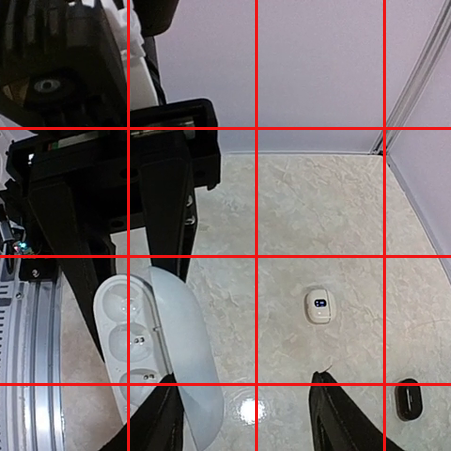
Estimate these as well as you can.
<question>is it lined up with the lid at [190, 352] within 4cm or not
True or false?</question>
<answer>true</answer>
